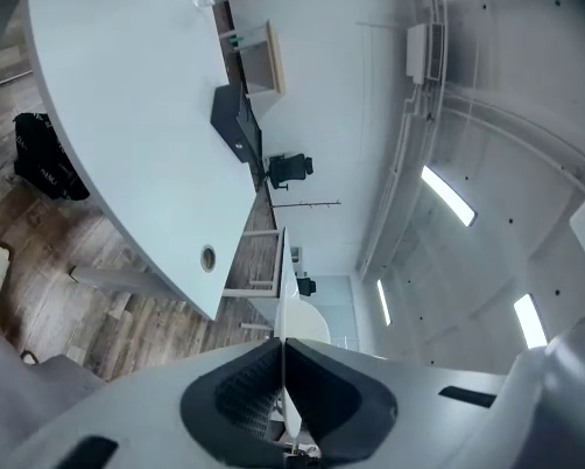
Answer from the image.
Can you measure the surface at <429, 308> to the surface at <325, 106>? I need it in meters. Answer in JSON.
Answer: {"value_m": 4.72}
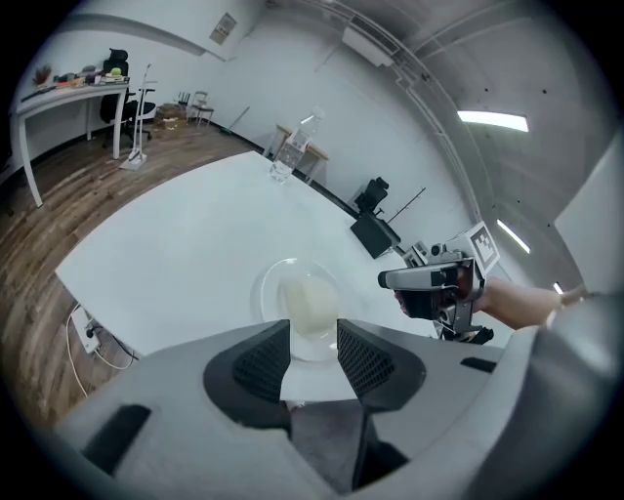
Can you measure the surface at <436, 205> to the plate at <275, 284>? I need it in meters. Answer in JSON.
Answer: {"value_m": 4.94}
